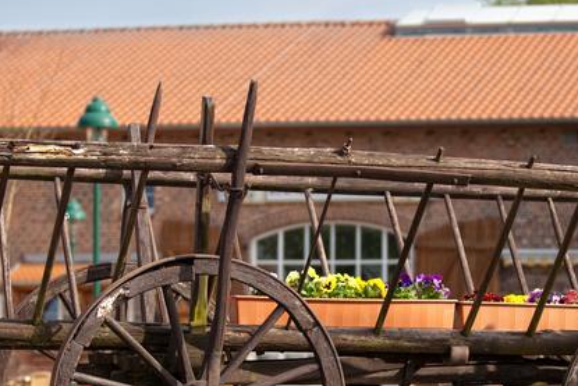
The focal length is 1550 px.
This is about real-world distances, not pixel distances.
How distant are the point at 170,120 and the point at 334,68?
3924 millimetres

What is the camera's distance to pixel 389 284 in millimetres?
7606

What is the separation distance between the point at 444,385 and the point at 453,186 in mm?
1077

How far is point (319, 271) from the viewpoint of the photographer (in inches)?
386

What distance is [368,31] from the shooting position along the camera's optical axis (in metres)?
33.1

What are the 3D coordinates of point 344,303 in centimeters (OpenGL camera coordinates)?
(28, -55, -773)

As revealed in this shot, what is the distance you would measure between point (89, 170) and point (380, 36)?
25.2 metres

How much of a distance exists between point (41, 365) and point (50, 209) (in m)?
3.46

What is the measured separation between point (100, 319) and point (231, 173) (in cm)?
91

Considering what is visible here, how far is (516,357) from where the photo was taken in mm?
8099

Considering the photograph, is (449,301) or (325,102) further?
(325,102)

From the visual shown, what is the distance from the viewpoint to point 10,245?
3031 centimetres

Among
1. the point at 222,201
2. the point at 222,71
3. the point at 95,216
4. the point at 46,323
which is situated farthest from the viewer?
the point at 222,71

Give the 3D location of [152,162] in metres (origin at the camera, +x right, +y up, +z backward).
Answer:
(-0.62, 0.14, -7.09)

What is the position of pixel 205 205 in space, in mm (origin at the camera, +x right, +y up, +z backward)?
(-412, -62, -7662)

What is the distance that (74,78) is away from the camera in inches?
1253

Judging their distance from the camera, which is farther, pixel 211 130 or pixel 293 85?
pixel 293 85

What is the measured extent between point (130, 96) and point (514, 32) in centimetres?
798

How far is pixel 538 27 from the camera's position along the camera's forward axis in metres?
31.9

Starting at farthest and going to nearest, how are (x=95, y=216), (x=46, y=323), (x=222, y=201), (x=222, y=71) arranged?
(x=222, y=71) → (x=222, y=201) → (x=95, y=216) → (x=46, y=323)

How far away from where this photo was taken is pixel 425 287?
798 cm

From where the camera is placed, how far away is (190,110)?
95.5 feet

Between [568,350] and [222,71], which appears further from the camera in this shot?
[222,71]
